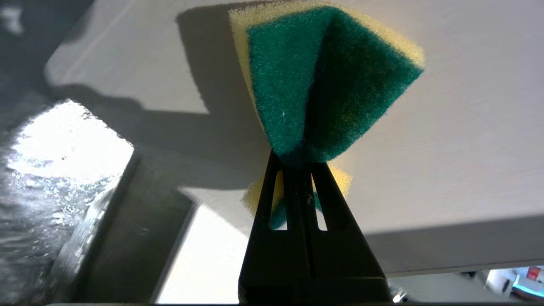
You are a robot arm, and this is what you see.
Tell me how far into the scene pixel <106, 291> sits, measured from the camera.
40.9 cm

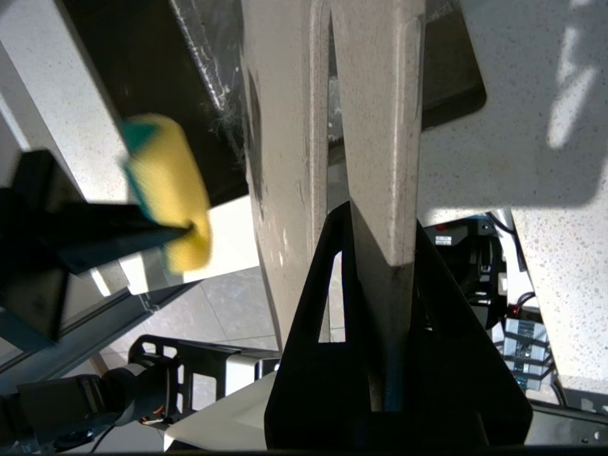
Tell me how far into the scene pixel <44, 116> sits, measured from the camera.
80.1 cm

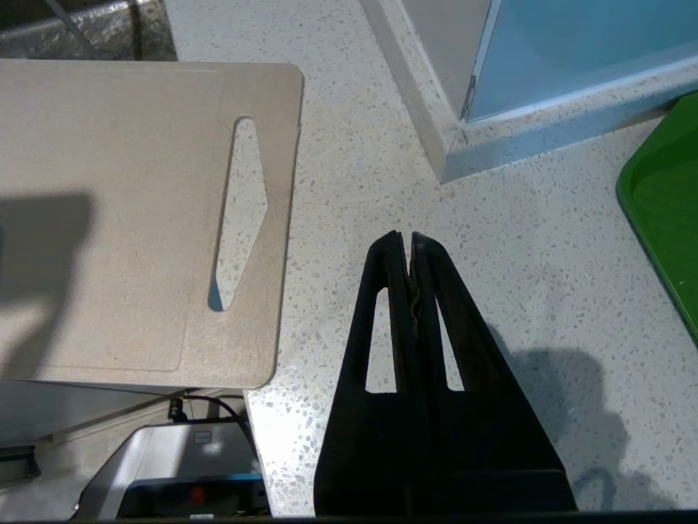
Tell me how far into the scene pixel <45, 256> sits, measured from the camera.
34.0 cm

